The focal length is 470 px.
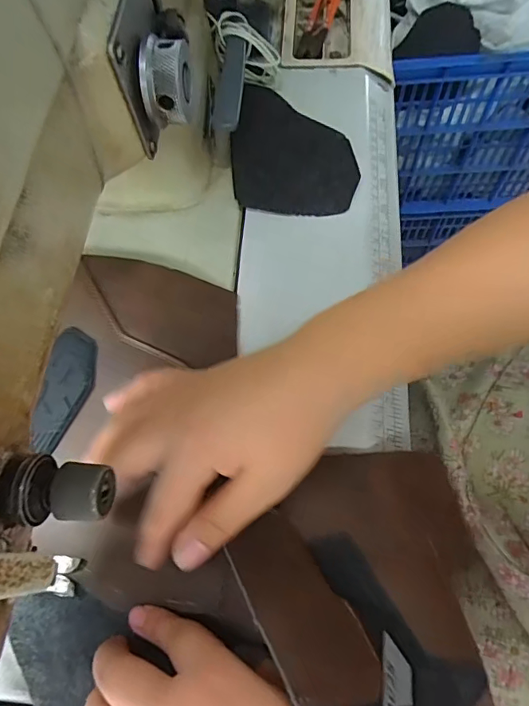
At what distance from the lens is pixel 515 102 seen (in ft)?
2.170

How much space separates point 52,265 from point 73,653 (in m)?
0.209

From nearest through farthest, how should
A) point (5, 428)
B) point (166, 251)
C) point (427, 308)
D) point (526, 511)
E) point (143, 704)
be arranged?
point (5, 428), point (143, 704), point (427, 308), point (166, 251), point (526, 511)

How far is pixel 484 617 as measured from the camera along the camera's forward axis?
0.390 m

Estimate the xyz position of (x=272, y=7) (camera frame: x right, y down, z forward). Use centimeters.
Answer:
(0.8, -32.3, 44.0)

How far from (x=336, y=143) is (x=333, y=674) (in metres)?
0.346

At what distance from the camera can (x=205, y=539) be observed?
0.229m

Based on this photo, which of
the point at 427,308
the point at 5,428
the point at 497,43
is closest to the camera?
the point at 5,428

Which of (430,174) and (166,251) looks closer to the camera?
(166,251)

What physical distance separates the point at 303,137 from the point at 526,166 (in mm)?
579

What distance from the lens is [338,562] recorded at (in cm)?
26.2

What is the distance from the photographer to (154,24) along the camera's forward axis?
0.781ft

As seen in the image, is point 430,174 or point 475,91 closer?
point 475,91

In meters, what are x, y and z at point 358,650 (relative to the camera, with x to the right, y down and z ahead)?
(0.044, 0.139, 0.219)

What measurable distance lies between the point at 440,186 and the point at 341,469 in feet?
2.252

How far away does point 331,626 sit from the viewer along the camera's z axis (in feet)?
0.734

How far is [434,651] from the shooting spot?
0.815 feet

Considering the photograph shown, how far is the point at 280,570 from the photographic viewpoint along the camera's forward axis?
236 millimetres

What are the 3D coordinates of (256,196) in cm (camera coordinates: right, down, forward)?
(-0.6, -12.0, 35.9)

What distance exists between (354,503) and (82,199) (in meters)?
0.217

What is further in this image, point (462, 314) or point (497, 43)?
point (497, 43)

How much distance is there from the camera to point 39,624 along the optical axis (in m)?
0.260

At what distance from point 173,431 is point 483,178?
30.39 inches
